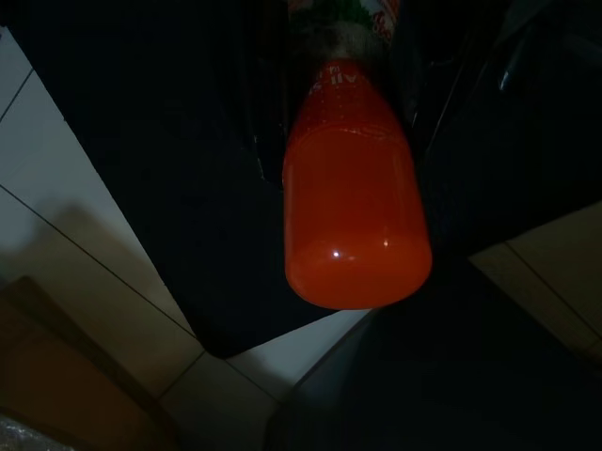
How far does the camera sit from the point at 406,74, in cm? 6.9
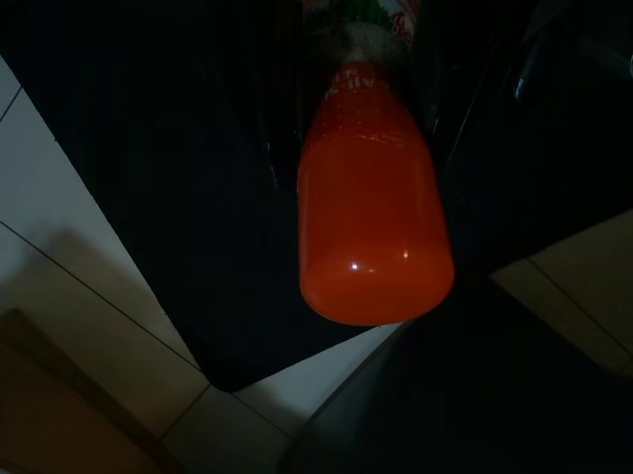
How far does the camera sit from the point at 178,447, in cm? 84.7
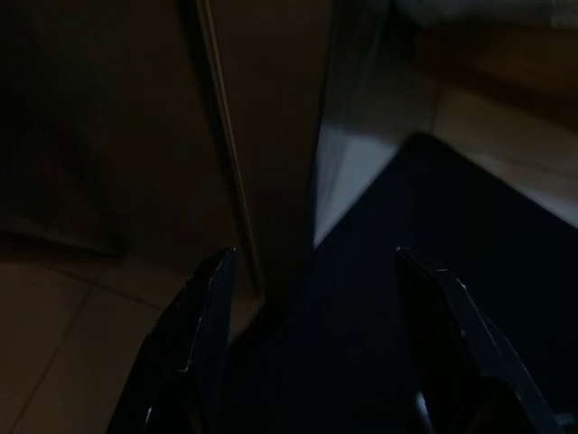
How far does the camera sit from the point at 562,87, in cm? 78.4
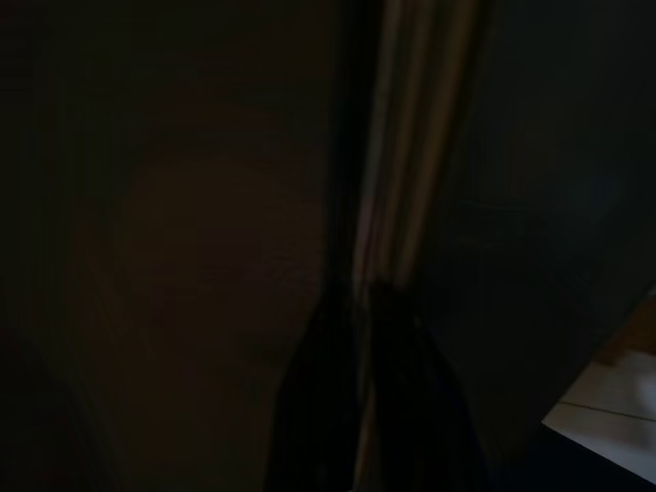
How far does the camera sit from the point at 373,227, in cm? 8.8
